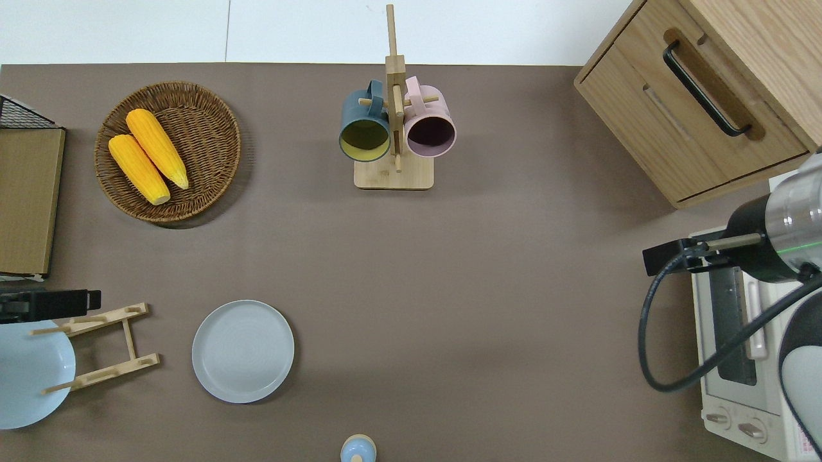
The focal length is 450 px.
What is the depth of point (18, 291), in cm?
42.6
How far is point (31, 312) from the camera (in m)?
0.405
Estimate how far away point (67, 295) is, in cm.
43.9
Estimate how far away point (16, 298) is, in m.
0.392
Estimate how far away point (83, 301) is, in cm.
48.0
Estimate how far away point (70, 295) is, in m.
0.441
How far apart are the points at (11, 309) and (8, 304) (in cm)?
0.5
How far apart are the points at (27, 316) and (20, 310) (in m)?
0.008
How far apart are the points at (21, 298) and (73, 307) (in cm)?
7.4
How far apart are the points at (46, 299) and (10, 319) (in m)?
0.033
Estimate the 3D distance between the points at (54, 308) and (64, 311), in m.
0.011
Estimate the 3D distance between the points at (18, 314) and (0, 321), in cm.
4.3
